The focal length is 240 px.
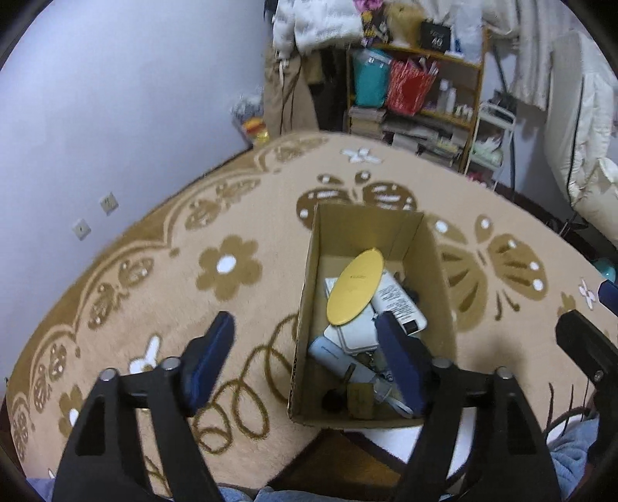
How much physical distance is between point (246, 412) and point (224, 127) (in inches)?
55.73

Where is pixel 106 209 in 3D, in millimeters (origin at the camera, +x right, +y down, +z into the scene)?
(-1013, -216, 880)

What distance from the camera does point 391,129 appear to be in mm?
1095

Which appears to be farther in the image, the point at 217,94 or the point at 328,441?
the point at 217,94

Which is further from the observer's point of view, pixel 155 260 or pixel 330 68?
pixel 330 68

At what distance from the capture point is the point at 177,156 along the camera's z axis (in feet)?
3.567

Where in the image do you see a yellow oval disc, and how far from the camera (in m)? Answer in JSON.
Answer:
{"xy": [355, 288], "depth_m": 0.275}

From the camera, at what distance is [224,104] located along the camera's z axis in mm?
1130

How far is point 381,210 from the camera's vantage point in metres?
0.285

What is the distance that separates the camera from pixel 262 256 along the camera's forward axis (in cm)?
37.5

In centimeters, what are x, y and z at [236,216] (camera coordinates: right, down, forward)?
(-13.3, -6.9, 44.2)

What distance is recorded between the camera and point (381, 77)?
2.844 ft

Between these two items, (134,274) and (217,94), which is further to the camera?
(217,94)

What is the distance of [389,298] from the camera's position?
25.5 centimetres

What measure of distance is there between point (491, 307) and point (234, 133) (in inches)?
58.31

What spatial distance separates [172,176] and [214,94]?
0.526 meters

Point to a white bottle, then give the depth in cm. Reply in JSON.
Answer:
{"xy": [400, 303], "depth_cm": 24.4}

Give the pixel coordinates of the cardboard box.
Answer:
(309, 294)

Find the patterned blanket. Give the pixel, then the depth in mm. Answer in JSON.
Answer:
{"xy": [162, 247], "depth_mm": 409}

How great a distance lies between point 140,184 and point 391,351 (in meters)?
1.331

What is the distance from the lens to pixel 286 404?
238mm
